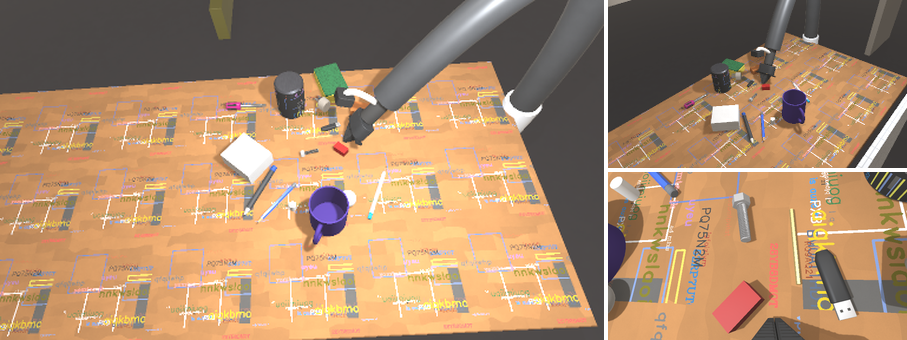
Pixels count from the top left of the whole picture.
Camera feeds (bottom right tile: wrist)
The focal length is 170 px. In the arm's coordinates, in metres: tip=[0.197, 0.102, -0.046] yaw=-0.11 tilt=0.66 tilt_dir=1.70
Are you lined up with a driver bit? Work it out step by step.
Driver bit: pixel (795, 247)
Where the gripper would land if lowered vertically: (774, 322)
Gap right in the image: about 0.020 m
Gap up in the image: about 0.061 m
Image right, in the arm's axes = (cos(yaw), sin(yaw)) = (cos(-0.11), sin(-0.11)) = (0.994, -0.110)
Image up, in the arm's axes = (-sin(yaw), cos(yaw)) = (0.110, 0.994)
Move = gap right * image right + gap up * image up = 0.020 * (0.994, -0.110) + 0.061 * (0.110, 0.994) = (0.027, 0.058) m
Target = tip + move = (0.197, 0.102) + (0.027, 0.058) = (0.224, 0.160) m
Distance to move = sqrt(0.027^2 + 0.058^2) = 0.064 m
Lined up (within 0.02 m)? 0.064 >= 0.02, so no
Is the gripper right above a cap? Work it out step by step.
Cap: pixel (625, 189)
Where the gripper would land if lowered vertically: (774, 322)
Gap right in the image: about -0.162 m
Gap up in the image: about 0.142 m
Image right, in the arm's axes = (cos(yaw), sin(yaw)) = (cos(-0.11), sin(-0.11)) = (0.994, -0.110)
Image up, in the arm's axes = (-sin(yaw), cos(yaw)) = (0.110, 0.994)
Move = gap right * image right + gap up * image up = -0.162 * (0.994, -0.110) + 0.142 * (0.110, 0.994) = (-0.145, 0.159) m
Target = tip + move = (0.197, 0.102) + (-0.145, 0.159) = (0.052, 0.261) m
Distance to move = sqrt((-0.145)^2 + 0.159^2) = 0.215 m
Lined up (within 0.02 m)? 0.215 >= 0.02, so no
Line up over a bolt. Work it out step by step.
Bolt: pixel (743, 218)
Where the gripper would land if lowered vertically: (774, 322)
Gap right in the image: about -0.024 m
Gap up in the image: about 0.090 m
Image right, in the arm's axes = (cos(yaw), sin(yaw)) = (cos(-0.11), sin(-0.11)) = (0.994, -0.110)
Image up, in the arm's axes = (-sin(yaw), cos(yaw)) = (0.110, 0.994)
Move = gap right * image right + gap up * image up = -0.024 * (0.994, -0.110) + 0.090 * (0.110, 0.994) = (-0.014, 0.092) m
Target = tip + move = (0.197, 0.102) + (-0.014, 0.092) = (0.183, 0.194) m
Distance to move = sqrt((-0.014)^2 + 0.092^2) = 0.093 m
Already lined up (within 0.02 m)? 0.093 >= 0.02, so no
